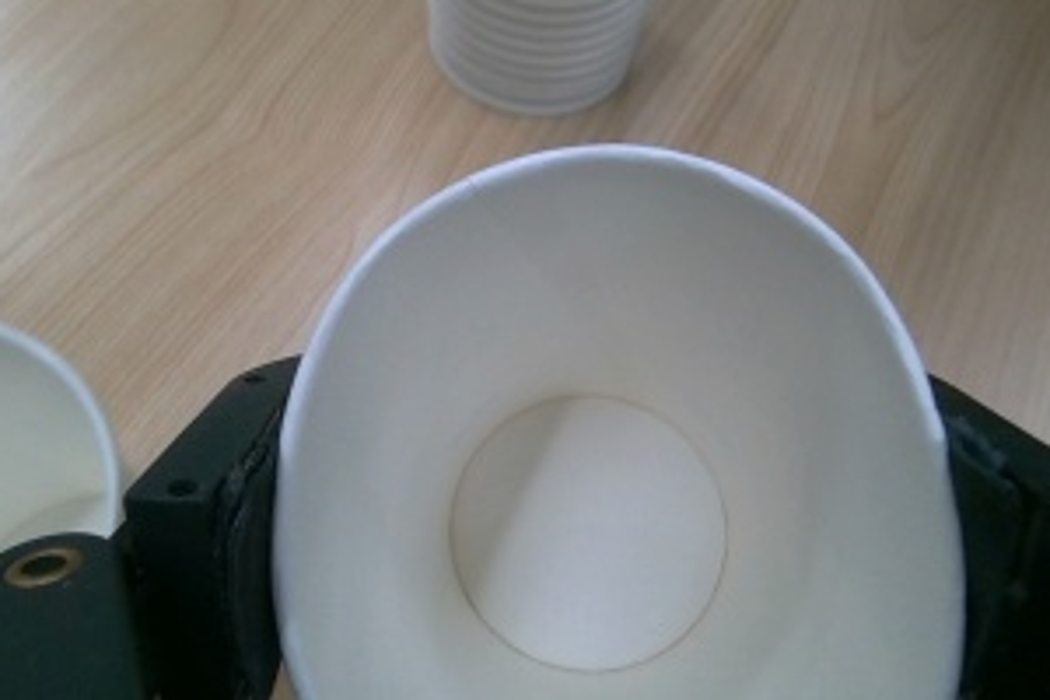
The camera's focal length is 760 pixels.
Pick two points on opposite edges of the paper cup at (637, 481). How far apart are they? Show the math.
Actual span ≈ 6.6 cm
Endpoints: (281, 481), (946, 481)
Apparent span = 946 - 281 = 665 px
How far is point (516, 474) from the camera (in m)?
0.139
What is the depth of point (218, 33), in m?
0.259
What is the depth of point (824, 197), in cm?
25.1
